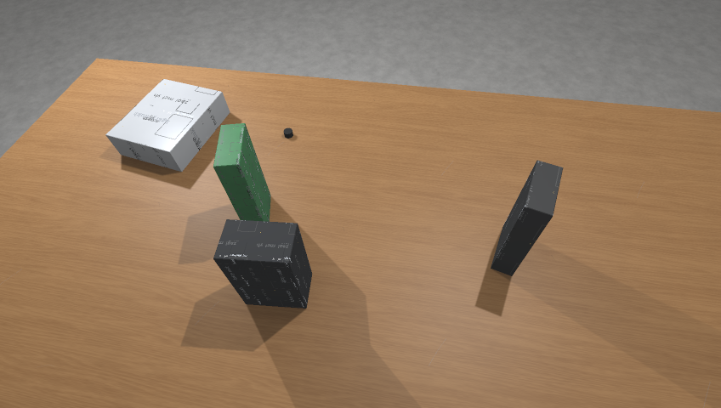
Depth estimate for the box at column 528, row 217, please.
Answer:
About 51.8 cm
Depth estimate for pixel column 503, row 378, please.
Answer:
About 55.2 cm
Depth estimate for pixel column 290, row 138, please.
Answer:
About 85.1 cm
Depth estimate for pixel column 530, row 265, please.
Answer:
About 65.5 cm
